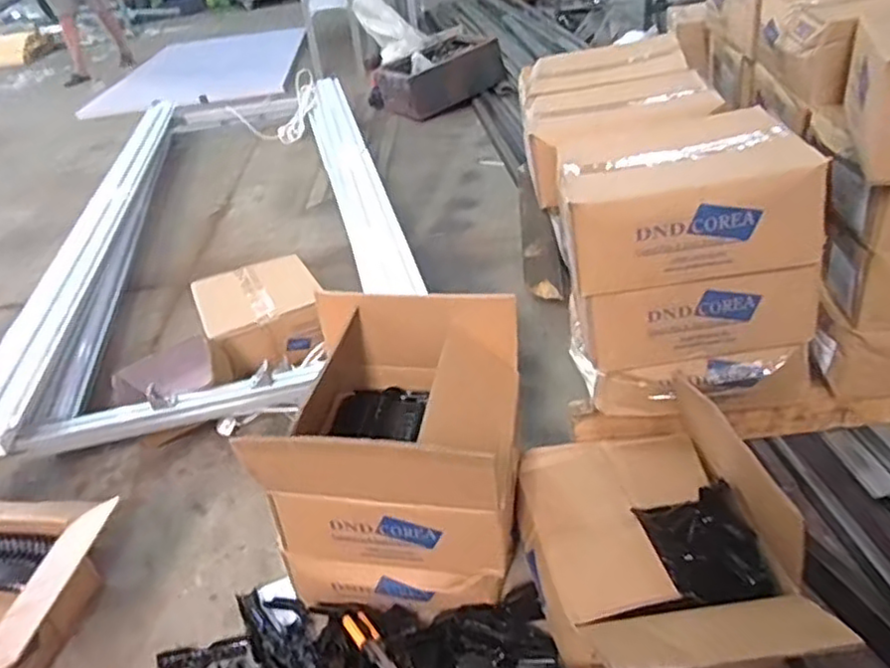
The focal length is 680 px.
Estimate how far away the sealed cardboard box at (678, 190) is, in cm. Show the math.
Edge pixels: (562, 216), (827, 179)
True size ≈ 38.2 cm
Size in the image = √((827 - 562)² + (216 - 179)²) = 268 px
Depth = focal length · true size / size in the image = 680 · 38.2 / 268 = 96.9 cm
